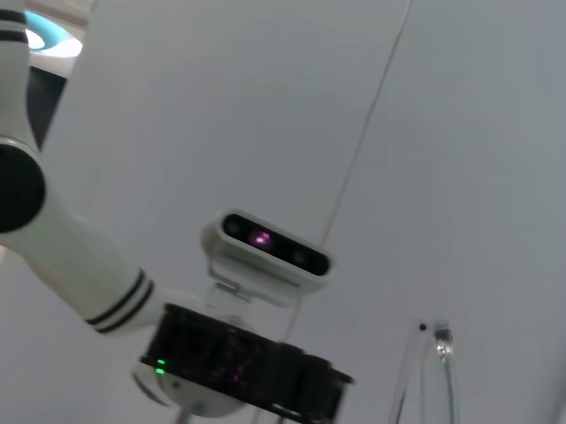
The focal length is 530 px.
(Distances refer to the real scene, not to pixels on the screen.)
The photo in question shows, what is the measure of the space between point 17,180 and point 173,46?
1.363ft

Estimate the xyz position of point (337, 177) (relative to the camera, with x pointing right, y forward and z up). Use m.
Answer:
(0.066, 0.729, 0.049)

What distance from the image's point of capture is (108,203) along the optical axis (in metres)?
0.71

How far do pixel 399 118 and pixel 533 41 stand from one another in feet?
0.75

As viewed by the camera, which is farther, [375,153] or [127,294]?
[375,153]

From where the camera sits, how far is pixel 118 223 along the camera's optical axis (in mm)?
708

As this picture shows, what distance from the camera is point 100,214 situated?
708 millimetres

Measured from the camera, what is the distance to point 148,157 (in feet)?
2.34

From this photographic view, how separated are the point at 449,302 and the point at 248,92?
0.40 m

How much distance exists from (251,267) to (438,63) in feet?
1.67

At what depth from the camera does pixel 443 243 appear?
0.74 m

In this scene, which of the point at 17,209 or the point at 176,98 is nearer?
the point at 17,209

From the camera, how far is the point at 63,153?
70.6 centimetres

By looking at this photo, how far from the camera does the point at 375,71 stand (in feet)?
2.42

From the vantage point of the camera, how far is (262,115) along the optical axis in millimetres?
725

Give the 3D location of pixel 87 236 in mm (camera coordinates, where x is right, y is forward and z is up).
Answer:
(-146, 391, -17)

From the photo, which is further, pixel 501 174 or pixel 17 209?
pixel 501 174

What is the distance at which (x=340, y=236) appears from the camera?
0.73 metres

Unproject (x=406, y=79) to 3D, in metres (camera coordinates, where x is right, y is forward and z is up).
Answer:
(0.162, 0.741, 0.185)

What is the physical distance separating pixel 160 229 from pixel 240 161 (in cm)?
14.0

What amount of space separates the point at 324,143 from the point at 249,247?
1.350 ft
